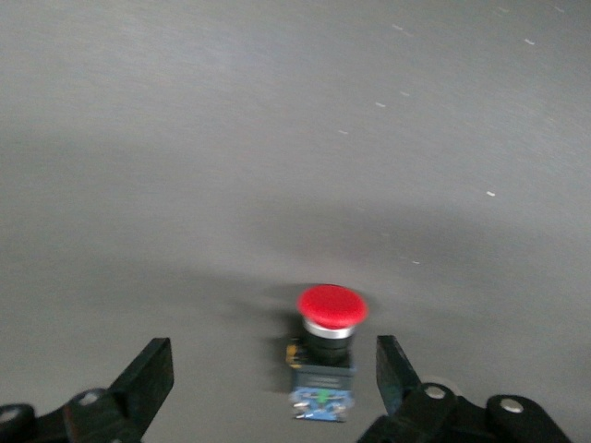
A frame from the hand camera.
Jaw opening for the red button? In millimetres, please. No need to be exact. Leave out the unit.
38
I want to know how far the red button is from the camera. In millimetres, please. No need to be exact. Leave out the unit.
203
